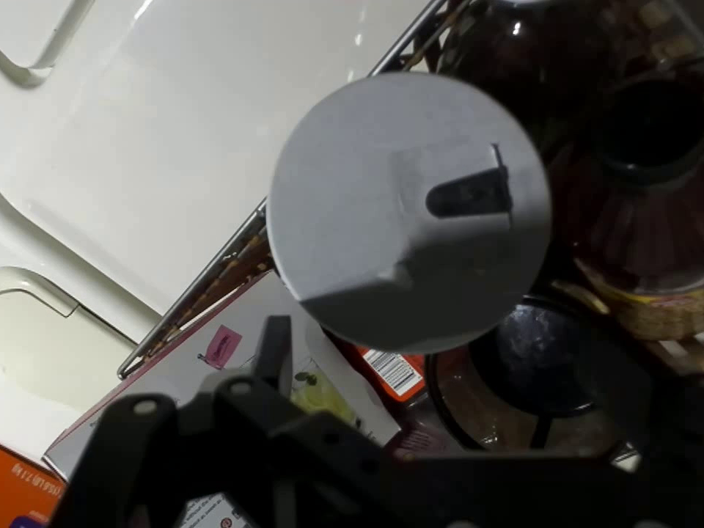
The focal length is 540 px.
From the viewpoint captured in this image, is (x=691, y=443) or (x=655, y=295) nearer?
(x=691, y=443)

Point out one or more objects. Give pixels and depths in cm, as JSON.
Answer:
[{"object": "dark bottle", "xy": [664, 220], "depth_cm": 18.0}]

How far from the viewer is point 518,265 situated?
0.160 m

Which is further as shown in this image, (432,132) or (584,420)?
(584,420)

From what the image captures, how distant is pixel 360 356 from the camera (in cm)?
31.1

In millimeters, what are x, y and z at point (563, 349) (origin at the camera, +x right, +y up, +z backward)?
(97, -39, -251)

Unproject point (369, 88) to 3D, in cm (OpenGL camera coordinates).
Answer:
(0.5, 5.1, -15.8)

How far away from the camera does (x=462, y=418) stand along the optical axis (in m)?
0.264

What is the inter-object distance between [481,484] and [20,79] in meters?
0.386

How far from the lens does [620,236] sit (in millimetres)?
194

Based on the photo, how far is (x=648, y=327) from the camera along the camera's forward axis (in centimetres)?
25.6

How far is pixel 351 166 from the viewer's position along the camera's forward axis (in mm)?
159

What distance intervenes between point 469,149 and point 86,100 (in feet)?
0.925

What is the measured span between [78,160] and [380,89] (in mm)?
285

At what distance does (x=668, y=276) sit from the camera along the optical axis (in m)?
0.199

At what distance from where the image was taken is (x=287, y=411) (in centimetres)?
10.6

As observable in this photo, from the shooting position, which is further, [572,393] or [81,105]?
[81,105]

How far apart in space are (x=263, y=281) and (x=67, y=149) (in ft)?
0.632
